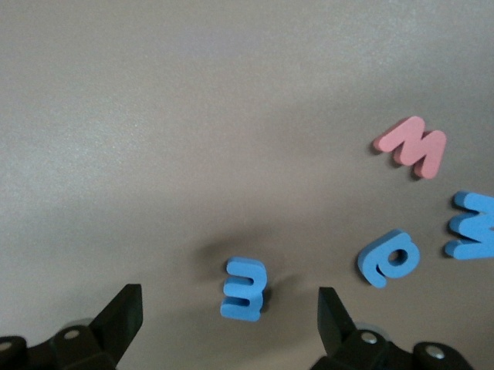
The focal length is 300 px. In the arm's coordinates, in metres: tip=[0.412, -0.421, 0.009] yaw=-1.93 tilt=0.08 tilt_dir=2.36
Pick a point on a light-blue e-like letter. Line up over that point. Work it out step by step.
Light-blue e-like letter: pixel (245, 290)
Where the gripper would land: (232, 291)
Gap right in the image: about 0.008 m
Gap up in the image: about 0.001 m
Image right, in the arm's axes = (cos(yaw), sin(yaw)) = (cos(-1.93), sin(-1.93)) = (-0.352, -0.936)
Image up, in the arm's axes = (-sin(yaw), cos(yaw)) = (0.936, -0.352)
Move = gap right * image right + gap up * image up = 0.008 * (-0.352, -0.936) + 0.001 * (0.936, -0.352) = (-0.002, -0.008) m
Goal = tip + move = (0.412, -0.421) + (-0.002, -0.008) = (0.410, -0.429) m
Length of the move = sqrt((-0.002)^2 + (-0.008)^2) = 0.008 m
Lined up before the move (within 0.02 m)? 0.008 < 0.02, so yes
